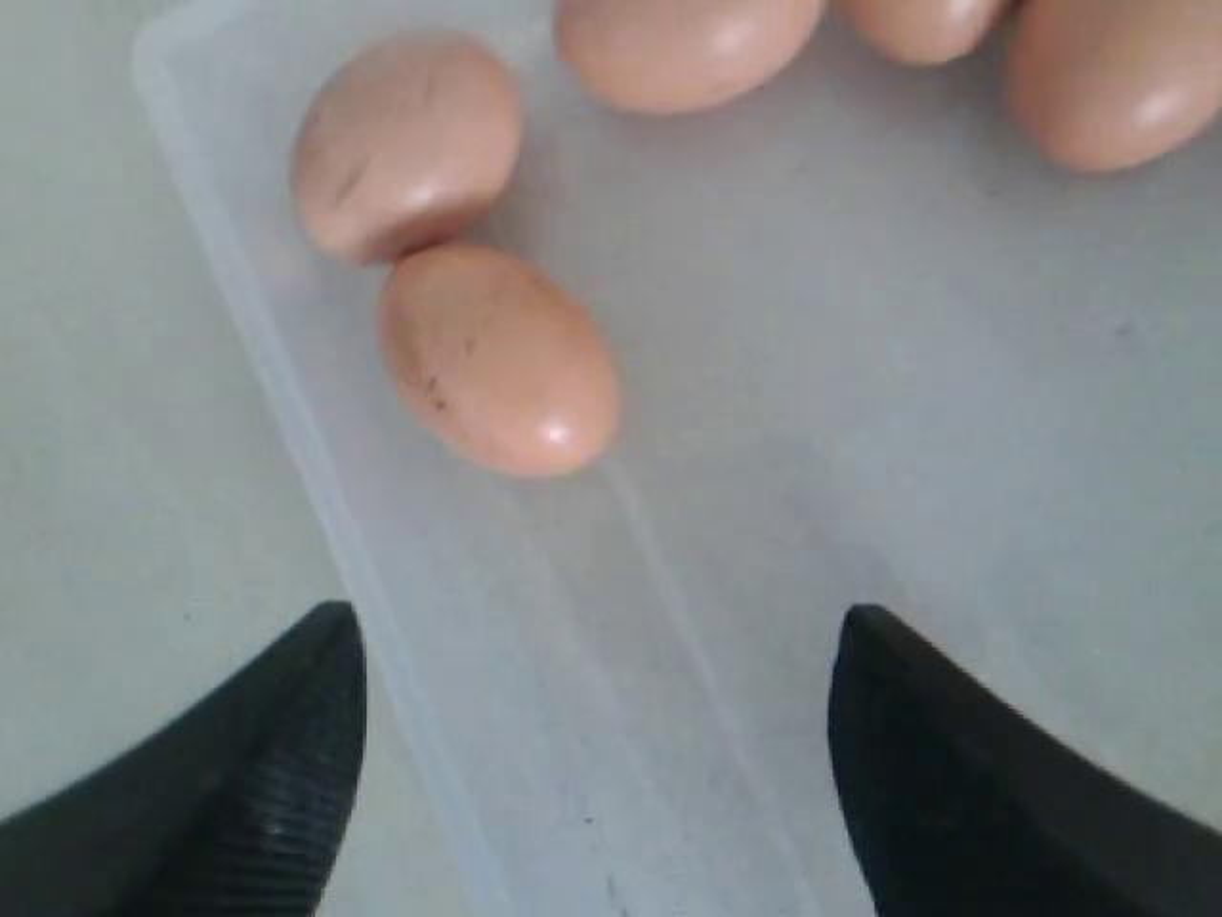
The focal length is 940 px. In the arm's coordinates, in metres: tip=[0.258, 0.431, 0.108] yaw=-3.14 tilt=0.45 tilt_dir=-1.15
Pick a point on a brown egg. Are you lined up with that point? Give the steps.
Brown egg: at (409, 142)
Spot straight below the gripper: (679, 579)
Gap right in the picture ≈ -0.052 m
Gap up in the picture ≈ 0.091 m
Picture right, in the arm's axes = (cos(yaw), sin(yaw)) = (cos(-3.14), sin(-3.14)) = (-1.000, -0.002)
Picture up, in the arm's axes = (-sin(yaw), cos(yaw)) = (0.002, -1.000)
Move = gap right · picture right + gap up · picture up = -0.052 · (-1.000, -0.002) + 0.091 · (0.002, -1.000) = (0.052, -0.091) m
New position = tip + move = (0.258, 0.431) + (0.052, -0.091) = (0.310, 0.340) m
Length of the move = √(0.052² + (-0.091)²) = 0.105 m
Lined up (within 0.02 m)? 0.105 ≥ 0.02, so no
